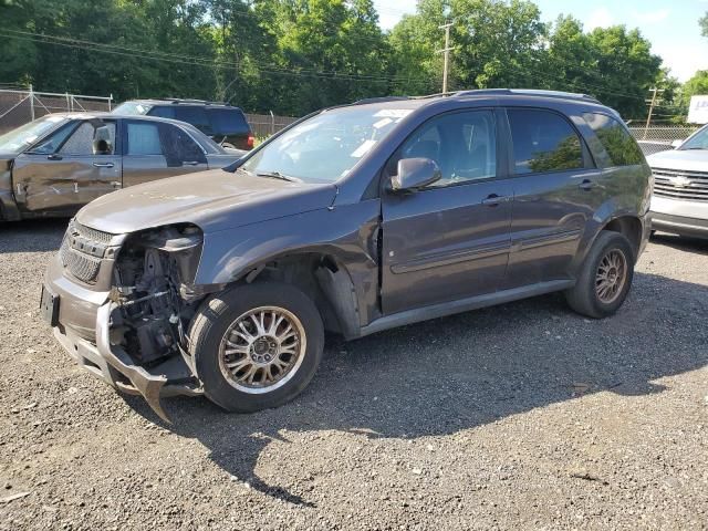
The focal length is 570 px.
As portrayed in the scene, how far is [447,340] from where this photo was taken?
4609mm

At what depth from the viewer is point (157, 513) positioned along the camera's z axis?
8.34 ft

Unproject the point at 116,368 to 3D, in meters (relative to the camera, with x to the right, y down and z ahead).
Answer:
(-1.24, 0.54, 3.00)

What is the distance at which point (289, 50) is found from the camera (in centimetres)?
5438

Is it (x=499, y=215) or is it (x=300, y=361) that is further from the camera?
(x=499, y=215)

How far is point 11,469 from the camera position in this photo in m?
2.81

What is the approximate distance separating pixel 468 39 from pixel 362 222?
66852mm

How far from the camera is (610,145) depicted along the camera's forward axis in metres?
5.17

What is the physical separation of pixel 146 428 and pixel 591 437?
8.32 feet

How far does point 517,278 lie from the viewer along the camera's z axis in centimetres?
457

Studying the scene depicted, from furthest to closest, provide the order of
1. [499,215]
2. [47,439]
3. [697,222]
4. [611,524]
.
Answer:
[697,222] > [499,215] > [47,439] > [611,524]

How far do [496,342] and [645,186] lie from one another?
7.37ft

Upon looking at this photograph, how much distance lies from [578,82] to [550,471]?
75118 millimetres

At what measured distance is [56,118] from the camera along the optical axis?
773 cm

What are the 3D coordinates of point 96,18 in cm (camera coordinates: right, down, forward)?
(-1807, -1737, 4025)

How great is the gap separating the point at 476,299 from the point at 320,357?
4.60ft

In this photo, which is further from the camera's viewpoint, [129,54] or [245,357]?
[129,54]

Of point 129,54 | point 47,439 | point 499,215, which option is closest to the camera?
point 47,439

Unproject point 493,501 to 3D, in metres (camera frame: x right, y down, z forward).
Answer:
(0.66, 1.12, 2.72)

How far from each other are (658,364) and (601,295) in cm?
95

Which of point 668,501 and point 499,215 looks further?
point 499,215

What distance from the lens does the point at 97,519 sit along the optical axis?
8.17 feet

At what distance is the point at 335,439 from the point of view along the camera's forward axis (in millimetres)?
3164
